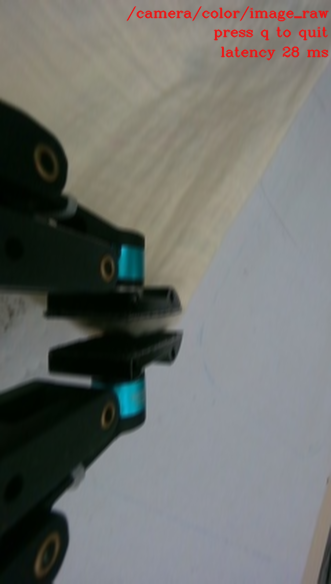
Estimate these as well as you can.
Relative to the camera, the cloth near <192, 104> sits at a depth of 6.9 inches.
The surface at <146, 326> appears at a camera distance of 4.0 inches.
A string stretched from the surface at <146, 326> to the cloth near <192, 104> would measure 5.7 inches.
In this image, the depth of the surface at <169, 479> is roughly 6.3 inches.
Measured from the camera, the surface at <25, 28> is 4.9 inches away.
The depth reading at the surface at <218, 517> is 7.0 inches.
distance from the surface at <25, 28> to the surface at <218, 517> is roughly 10.5 inches
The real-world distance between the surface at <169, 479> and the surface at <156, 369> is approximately 2.4 inches.
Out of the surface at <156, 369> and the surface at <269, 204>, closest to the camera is the surface at <156, 369>.
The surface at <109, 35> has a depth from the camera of 5.8 inches.
